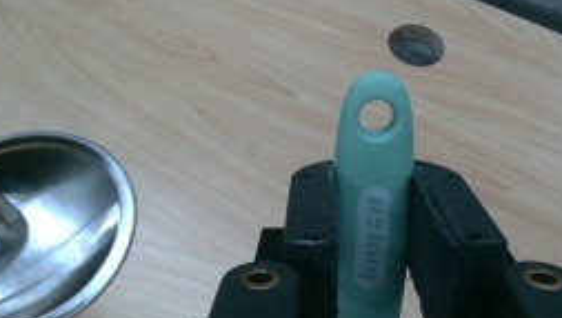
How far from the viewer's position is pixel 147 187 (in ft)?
1.119

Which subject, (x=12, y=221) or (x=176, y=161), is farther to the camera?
(x=176, y=161)

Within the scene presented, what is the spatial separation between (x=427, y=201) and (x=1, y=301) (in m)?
0.297

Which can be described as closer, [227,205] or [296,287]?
[296,287]

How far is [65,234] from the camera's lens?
32.2cm

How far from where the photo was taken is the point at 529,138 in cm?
35.9

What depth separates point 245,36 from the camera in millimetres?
417

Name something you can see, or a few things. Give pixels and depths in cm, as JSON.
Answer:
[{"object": "pale green spatula", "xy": [369, 272], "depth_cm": 10.7}]

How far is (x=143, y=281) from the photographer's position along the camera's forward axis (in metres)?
0.307

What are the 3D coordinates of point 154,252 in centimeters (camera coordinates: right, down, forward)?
(-8.0, 6.0, 31.7)

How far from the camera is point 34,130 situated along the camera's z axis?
36.8 cm

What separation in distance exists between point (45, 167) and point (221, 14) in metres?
0.191

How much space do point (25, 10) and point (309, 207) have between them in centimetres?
43.2

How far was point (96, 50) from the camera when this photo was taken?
40.9cm

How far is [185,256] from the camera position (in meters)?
0.314

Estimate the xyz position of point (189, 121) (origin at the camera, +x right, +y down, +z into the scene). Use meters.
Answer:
(-0.067, -0.028, 0.371)

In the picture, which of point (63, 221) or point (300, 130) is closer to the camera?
point (63, 221)

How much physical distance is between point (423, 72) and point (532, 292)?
356 millimetres
